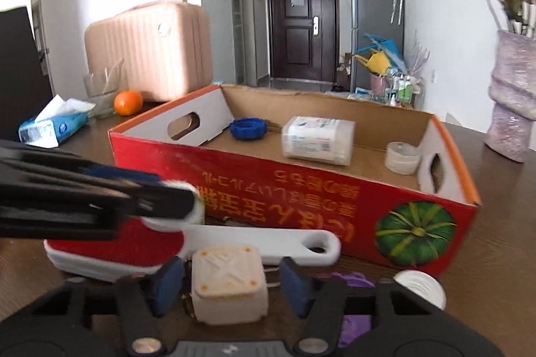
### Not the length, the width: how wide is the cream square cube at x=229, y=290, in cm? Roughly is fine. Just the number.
4

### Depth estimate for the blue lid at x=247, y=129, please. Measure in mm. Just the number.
384

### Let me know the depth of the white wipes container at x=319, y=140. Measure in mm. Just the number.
310

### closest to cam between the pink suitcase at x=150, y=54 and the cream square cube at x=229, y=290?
cream square cube

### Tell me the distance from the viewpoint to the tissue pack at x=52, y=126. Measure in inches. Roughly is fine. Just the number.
17

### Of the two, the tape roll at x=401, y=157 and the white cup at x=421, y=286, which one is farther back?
tape roll

